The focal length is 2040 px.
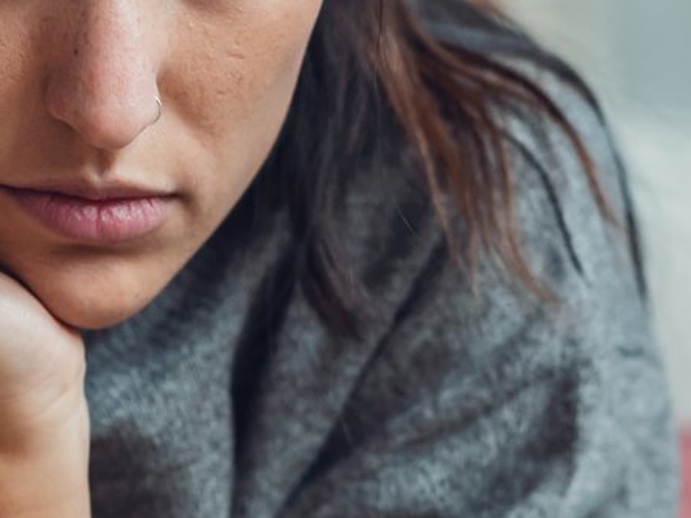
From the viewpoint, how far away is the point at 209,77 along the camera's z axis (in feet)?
2.22

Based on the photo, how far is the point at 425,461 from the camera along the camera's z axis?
2.74 feet

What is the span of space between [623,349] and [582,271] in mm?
37

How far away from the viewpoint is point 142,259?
27.8 inches

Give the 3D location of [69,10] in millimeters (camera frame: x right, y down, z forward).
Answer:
(-86, -78, 636)

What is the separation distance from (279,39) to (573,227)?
209 mm

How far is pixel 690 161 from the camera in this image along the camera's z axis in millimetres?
1339

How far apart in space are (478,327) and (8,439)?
0.21 m

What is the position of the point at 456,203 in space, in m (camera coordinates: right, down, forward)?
(0.04, -0.02, 0.83)

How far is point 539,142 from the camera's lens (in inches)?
33.9

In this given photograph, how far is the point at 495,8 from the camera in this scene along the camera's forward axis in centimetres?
91

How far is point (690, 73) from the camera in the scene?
2065mm

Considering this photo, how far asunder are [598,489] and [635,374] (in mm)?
55

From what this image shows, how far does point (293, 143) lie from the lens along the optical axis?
83cm

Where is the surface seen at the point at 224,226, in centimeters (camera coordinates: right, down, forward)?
(-5, -1, 85)

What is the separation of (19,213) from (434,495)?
0.76ft

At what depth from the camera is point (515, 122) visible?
87cm
